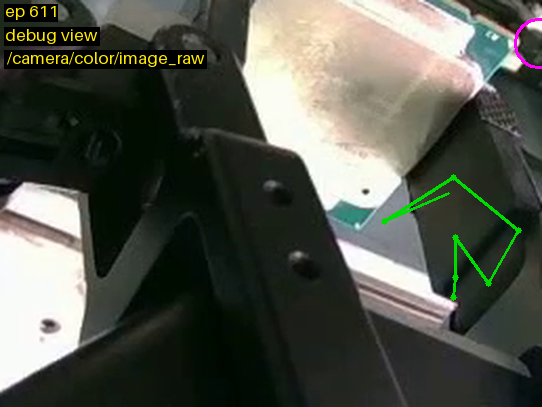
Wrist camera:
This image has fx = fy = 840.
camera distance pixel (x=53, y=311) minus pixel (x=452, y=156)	11.7 inches
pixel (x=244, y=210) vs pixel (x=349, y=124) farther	pixel (x=349, y=124)
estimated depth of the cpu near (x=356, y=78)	5.7 inches
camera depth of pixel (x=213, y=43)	4.6 inches
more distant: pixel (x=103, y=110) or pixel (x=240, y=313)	pixel (x=103, y=110)
